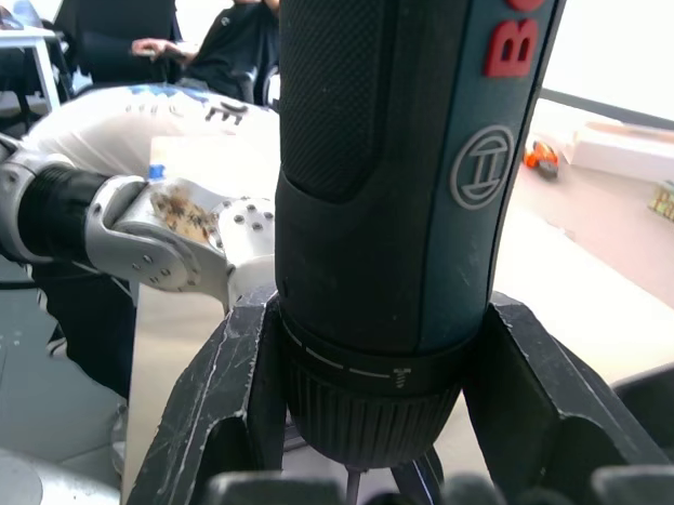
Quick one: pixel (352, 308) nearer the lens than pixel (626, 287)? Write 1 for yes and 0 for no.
1
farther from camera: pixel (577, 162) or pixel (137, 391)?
pixel (577, 162)
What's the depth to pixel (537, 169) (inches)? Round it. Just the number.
23
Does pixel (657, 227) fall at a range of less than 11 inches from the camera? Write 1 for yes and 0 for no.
0
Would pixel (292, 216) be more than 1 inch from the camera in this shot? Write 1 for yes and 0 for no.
1
